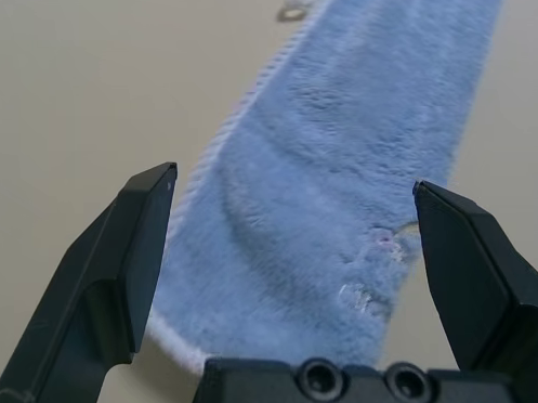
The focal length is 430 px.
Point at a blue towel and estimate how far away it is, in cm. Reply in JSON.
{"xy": [293, 245], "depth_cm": 19.2}
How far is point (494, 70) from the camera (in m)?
0.255
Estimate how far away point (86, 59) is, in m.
0.270
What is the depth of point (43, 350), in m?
0.067
